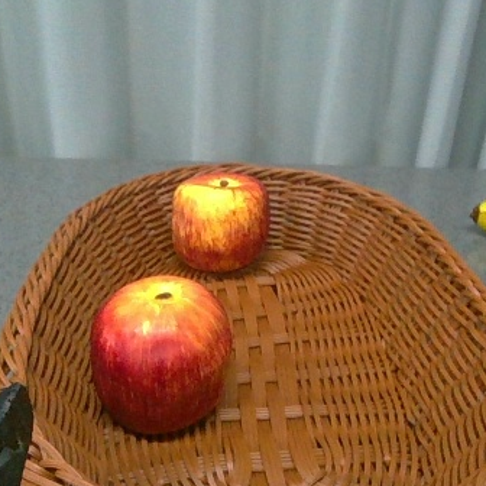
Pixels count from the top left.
In the end effector frame, what up/down move lines me up with the wicker basket at (346,472)?
Down 139 mm
I want to know how far the wicker basket at (346,472) is from the camera.
260 mm
Relative to the TCP, is the gripped apple at (162,329) off to the right? Yes or no?
No
Quick one: lateral offset from the jaws to the wicker basket at (346,472)?
Right 52 mm
